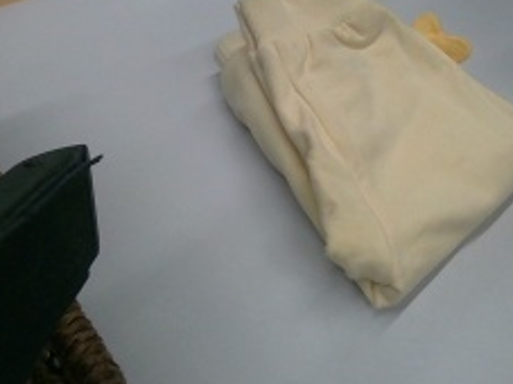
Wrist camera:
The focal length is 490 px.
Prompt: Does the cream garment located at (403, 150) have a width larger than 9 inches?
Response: no

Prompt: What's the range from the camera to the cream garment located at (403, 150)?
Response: 28.6 centimeters

